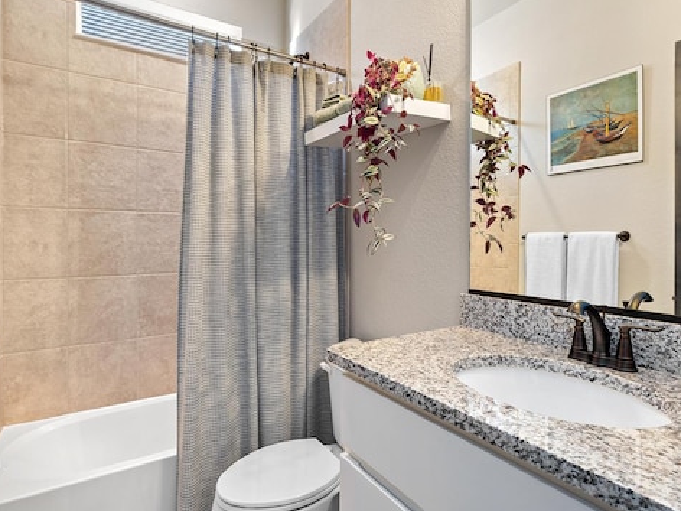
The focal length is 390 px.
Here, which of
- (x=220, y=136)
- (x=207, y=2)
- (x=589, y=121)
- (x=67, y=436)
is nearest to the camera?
(x=589, y=121)

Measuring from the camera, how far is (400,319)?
62.5 inches

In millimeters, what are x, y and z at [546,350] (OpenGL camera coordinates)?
(533, -242, -993)

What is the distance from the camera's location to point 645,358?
0.84 metres

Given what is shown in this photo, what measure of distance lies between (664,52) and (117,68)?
7.59 ft

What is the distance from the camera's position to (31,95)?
187 cm

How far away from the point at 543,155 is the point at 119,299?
6.86 ft

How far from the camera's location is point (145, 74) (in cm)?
214

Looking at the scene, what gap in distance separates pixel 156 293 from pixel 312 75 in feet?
4.70

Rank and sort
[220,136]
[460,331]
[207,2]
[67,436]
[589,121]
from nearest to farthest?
[589,121], [460,331], [220,136], [67,436], [207,2]

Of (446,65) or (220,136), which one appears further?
(220,136)

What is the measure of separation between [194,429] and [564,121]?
64.7 inches

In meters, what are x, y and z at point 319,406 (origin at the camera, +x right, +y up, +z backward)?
(-0.09, -0.70, -1.84)

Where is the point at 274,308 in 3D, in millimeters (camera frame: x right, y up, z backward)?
(-278, -224, -1700)

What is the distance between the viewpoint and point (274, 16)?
2.46 metres

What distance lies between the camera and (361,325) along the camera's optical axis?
1.83m

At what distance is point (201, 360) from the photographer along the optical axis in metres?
1.56

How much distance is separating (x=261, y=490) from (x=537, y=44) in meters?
1.59

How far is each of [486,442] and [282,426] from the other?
50.8 inches

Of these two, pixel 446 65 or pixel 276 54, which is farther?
pixel 276 54

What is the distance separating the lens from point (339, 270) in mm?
1869

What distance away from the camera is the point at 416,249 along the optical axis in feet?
4.87

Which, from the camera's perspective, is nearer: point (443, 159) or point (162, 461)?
point (443, 159)
